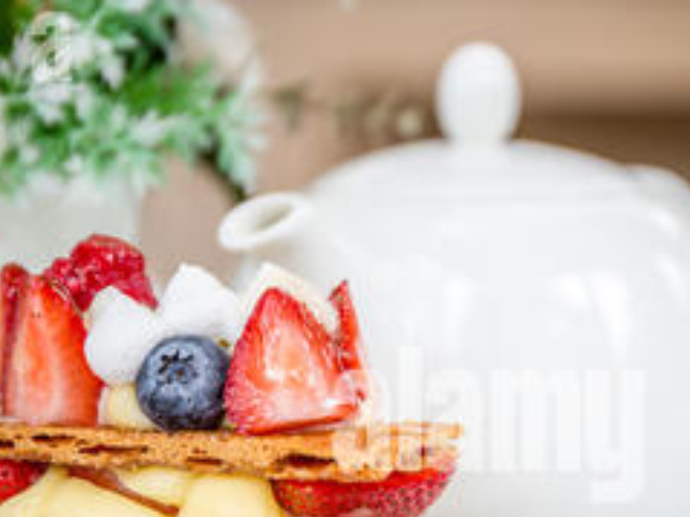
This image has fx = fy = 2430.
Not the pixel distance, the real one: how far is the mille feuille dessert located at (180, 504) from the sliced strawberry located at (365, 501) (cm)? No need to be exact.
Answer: The distance is about 4 cm.
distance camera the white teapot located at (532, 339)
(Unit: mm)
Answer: It's roughly 530 mm from the lens.
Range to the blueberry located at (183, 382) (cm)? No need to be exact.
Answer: Estimated at 46 cm.
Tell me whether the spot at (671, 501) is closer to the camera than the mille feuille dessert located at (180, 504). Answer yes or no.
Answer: no
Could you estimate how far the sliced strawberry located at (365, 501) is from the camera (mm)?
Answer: It's about 462 mm away.
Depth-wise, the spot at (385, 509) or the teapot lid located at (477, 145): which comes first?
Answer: I'd say the spot at (385, 509).
